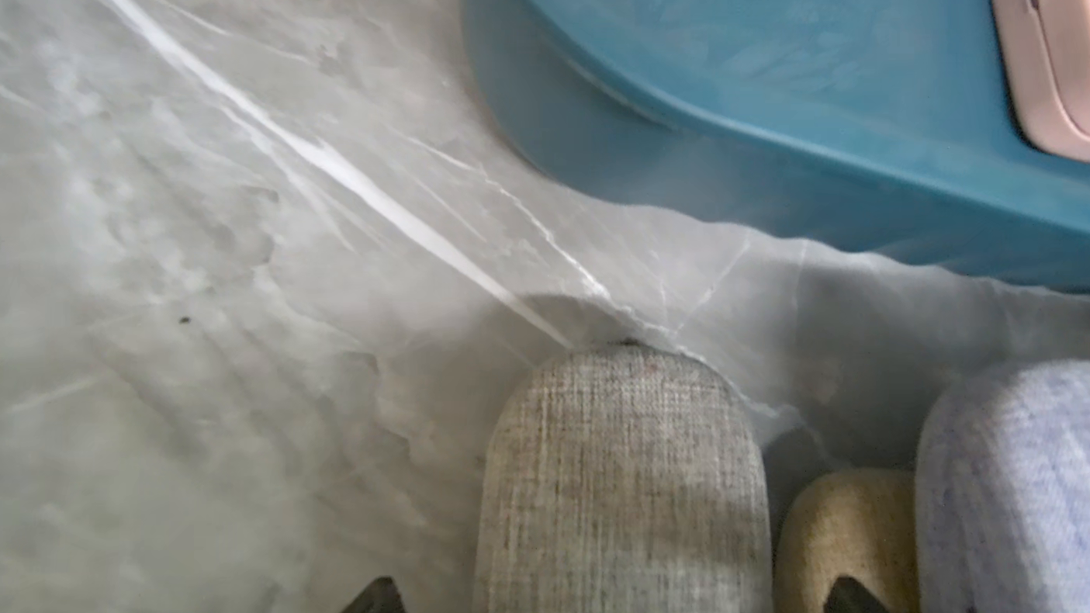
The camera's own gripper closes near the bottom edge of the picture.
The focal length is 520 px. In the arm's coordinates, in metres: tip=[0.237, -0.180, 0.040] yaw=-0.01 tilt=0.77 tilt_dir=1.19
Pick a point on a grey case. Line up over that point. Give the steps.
Grey case: at (620, 500)
Where the gripper would land: (612, 609)
Offset right in the picture ≈ 0.000 m
Offset up in the picture ≈ 0.019 m
Picture right, in the arm's axes = (cos(yaw), sin(yaw)) = (cos(-0.01), sin(-0.01)) = (1.000, -0.010)
Picture up, in the arm's axes = (-sin(yaw), cos(yaw)) = (0.010, 1.000)
Move = offset right × picture right + offset up × picture up = 0.000 × (1.000, -0.010) + 0.019 × (0.010, 1.000) = (0.000, 0.019) m
Target = tip + move = (0.237, -0.180) + (0.000, 0.019) = (0.237, -0.161) m
Length of the move = √(0.000² + 0.019²) = 0.019 m
Lined up before the move (within 0.02 m)? 0.019 < 0.02, so yes
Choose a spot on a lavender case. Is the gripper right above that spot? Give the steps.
Lavender case: at (1064, 541)
Where the gripper would land: (612, 609)
Offset right in the picture ≈ 0.066 m
Offset up in the picture ≈ 0.013 m
Picture right, in the arm's axes = (cos(yaw), sin(yaw)) = (cos(-0.01), sin(-0.01)) = (1.000, -0.010)
Picture up, in the arm's axes = (-sin(yaw), cos(yaw)) = (0.010, 1.000)
Move = offset right × picture right + offset up × picture up = 0.066 × (1.000, -0.010) + 0.013 × (0.010, 1.000) = (0.066, 0.012) m
Target = tip + move = (0.237, -0.180) + (0.066, 0.012) = (0.303, -0.168) m
Length of the move = √(0.066² + 0.012²) = 0.067 m
Lined up (within 0.02 m)? 0.067 ≥ 0.02, so no
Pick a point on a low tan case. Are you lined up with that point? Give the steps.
Low tan case: at (839, 524)
Where the gripper would land: (612, 609)
Offset right in the picture ≈ 0.057 m
Offset up in the picture ≈ 0.011 m
Picture right, in the arm's axes = (cos(yaw), sin(yaw)) = (cos(-0.01), sin(-0.01)) = (1.000, -0.010)
Picture up, in the arm's axes = (-sin(yaw), cos(yaw)) = (0.010, 1.000)
Move = offset right × picture right + offset up × picture up = 0.057 × (1.000, -0.010) + 0.011 × (0.010, 1.000) = (0.057, 0.010) m
Target = tip + move = (0.237, -0.180) + (0.057, 0.010) = (0.294, -0.170) m
Length of the move = √(0.057² + 0.010²) = 0.058 m
Lined up (within 0.02 m)? 0.058 ≥ 0.02, so no
